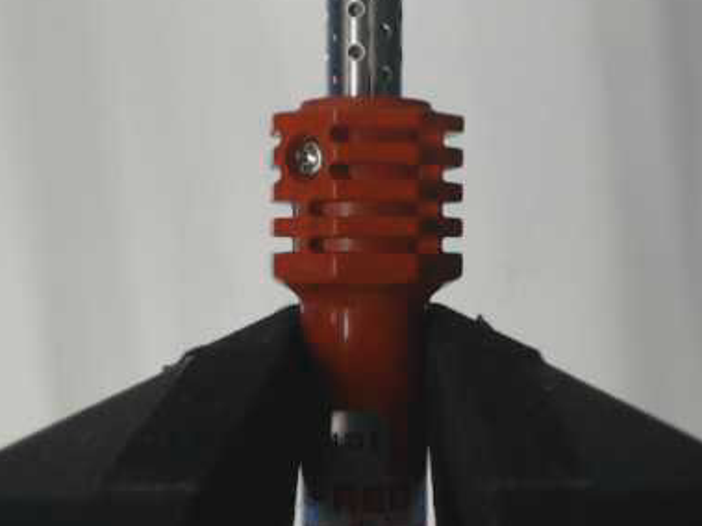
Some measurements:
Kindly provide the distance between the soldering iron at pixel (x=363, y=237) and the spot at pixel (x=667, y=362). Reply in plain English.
Estimated: 15.6 cm.
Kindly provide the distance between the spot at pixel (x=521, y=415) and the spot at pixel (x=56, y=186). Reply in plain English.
Estimated: 18.8 cm.
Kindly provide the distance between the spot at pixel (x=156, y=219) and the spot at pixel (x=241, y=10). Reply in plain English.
Estimated: 5.0 cm.
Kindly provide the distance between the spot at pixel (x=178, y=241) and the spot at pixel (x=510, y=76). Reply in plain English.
Estimated: 8.4 cm.
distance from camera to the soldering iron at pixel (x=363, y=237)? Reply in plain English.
About 14.6 cm from the camera.
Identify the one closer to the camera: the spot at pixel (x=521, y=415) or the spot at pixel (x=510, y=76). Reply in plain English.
It's the spot at pixel (x=521, y=415).
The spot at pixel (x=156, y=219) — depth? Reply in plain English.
It's 27.1 cm away.
